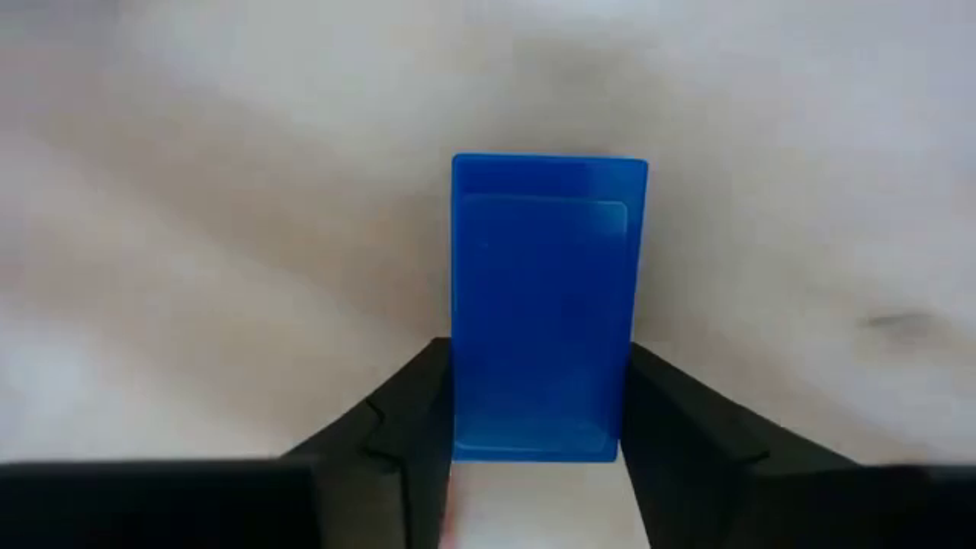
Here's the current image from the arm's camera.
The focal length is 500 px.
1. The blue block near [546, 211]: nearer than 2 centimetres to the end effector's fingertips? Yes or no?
No
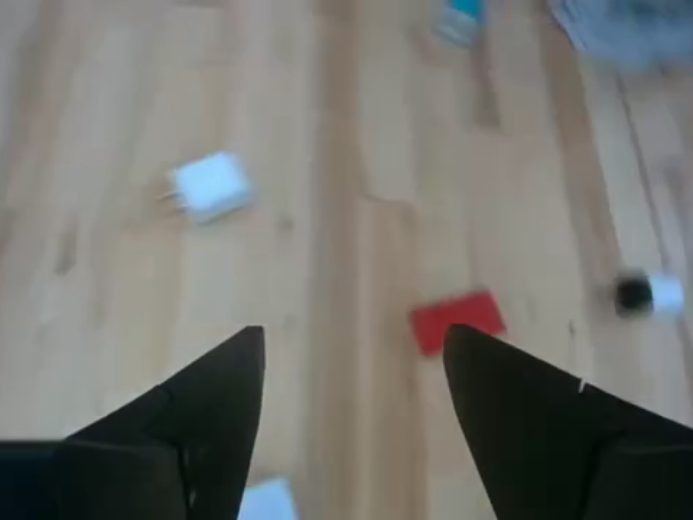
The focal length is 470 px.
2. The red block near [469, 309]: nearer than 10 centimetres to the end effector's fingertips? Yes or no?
No
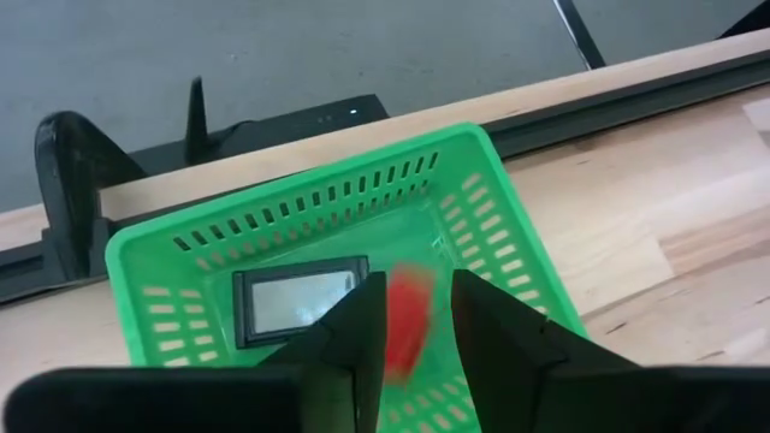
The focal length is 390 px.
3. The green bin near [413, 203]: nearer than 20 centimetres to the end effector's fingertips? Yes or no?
Yes
